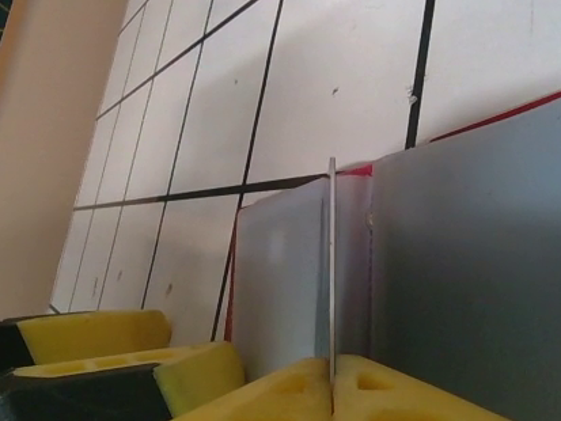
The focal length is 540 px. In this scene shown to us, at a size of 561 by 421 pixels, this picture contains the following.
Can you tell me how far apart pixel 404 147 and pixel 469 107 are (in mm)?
23

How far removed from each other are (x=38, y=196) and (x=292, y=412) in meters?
0.617

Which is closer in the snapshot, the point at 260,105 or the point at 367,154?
the point at 367,154

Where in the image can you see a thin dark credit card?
(332, 253)

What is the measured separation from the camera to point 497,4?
12.6 centimetres

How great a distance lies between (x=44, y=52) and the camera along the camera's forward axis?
634 mm

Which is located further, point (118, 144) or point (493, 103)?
point (118, 144)

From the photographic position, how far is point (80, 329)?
0.802 feet

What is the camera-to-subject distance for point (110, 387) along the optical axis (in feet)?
0.441

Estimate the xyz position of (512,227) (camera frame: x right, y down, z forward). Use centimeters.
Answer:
(4.5, 0.3, 10.0)

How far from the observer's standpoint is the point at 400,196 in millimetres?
130

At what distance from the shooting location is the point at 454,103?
131 millimetres

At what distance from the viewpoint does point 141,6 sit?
534 mm

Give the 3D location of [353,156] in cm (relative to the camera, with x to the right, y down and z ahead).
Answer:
(2.3, -1.7, 16.4)

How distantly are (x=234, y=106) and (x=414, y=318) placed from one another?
166 millimetres

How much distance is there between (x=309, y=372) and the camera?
0.275 feet

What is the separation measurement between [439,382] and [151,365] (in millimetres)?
73

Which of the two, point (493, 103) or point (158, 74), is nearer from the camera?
point (493, 103)
